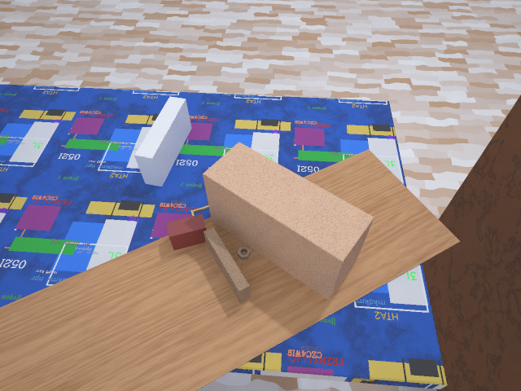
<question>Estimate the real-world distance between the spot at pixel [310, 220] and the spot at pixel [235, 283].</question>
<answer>About 12.6 centimeters</answer>
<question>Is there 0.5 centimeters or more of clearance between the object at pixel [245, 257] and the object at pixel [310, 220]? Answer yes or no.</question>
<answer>Yes</answer>
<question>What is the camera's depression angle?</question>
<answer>About 52°</answer>
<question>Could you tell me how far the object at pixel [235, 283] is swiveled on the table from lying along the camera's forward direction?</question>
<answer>About 30°</answer>
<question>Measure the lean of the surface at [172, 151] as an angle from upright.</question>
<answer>About 0°</answer>
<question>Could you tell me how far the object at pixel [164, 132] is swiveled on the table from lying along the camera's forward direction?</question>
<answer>About 14°</answer>
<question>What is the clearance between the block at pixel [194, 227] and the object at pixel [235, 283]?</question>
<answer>About 0.5 centimeters</answer>
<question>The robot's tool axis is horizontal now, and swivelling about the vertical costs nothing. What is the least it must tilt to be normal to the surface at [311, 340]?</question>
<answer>About 90°</answer>
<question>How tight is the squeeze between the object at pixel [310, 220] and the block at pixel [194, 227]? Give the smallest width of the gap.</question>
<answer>About 1.5 centimeters</answer>
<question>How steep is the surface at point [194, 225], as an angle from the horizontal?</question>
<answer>About 1°</answer>
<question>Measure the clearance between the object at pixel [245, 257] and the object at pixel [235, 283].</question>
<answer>About 1.6 centimeters</answer>
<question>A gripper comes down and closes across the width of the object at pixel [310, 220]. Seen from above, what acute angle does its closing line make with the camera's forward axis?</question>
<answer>About 38°</answer>
